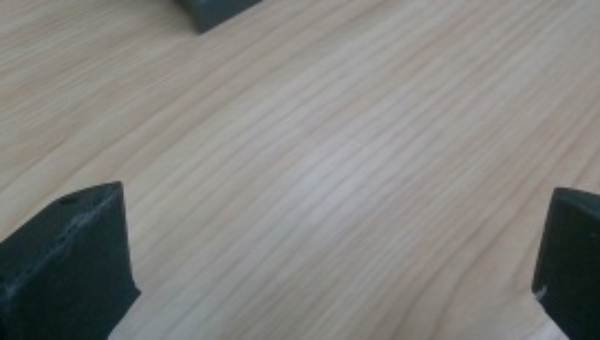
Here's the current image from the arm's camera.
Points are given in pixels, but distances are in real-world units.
direct distance pixel x=338, y=255–pixel x=521, y=290: 2 inches
depth order pixel x=276, y=14 vs pixel x=521, y=290 - farther: pixel x=276, y=14
pixel x=497, y=252 camera depth: 5 inches
distance camera to pixel x=464, y=51: 7 inches
estimated depth of pixel x=468, y=162: 6 inches
pixel x=338, y=255 depth (from camera): 5 inches
camera range to pixel x=528, y=111: 7 inches
